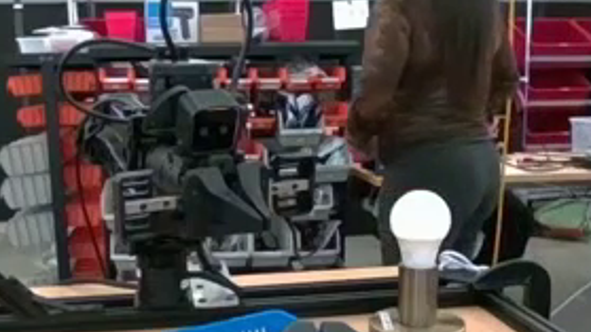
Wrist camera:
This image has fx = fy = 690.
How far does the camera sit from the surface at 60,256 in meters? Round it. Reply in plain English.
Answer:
Depth: 2.6 metres.
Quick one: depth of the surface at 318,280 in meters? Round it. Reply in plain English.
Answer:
It's 0.9 metres away.
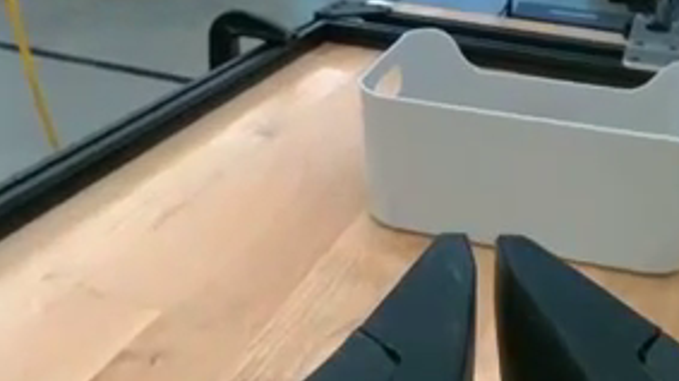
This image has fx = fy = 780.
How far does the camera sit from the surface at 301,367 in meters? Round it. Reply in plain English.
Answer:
Depth: 0.3 metres.
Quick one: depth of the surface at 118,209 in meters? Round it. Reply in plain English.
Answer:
It's 0.5 metres away.
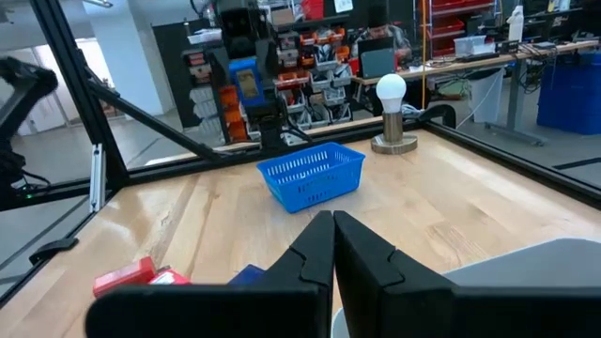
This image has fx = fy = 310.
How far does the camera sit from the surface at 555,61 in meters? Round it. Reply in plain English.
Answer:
Depth: 2.4 metres.
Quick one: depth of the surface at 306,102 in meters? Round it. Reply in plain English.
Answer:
It's 2.2 metres away.
